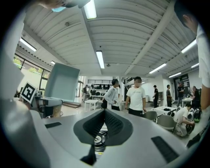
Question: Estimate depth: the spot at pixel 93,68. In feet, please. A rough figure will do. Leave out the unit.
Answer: 12

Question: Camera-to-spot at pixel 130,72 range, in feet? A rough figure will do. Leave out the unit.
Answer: 13

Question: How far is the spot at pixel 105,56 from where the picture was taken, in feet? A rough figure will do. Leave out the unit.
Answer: 8

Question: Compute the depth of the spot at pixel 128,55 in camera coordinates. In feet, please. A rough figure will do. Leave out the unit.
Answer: 7

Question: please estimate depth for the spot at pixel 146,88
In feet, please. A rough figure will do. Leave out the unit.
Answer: 16

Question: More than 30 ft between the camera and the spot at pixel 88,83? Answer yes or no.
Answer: no

